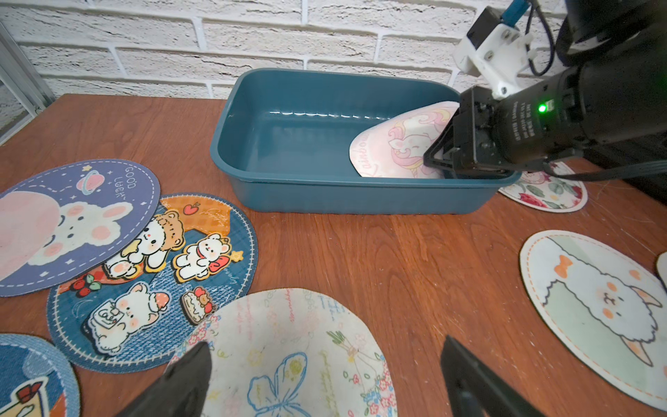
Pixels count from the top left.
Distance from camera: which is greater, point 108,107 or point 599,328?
Point 108,107
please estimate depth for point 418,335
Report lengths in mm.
213 mm
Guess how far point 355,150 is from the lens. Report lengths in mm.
359 mm
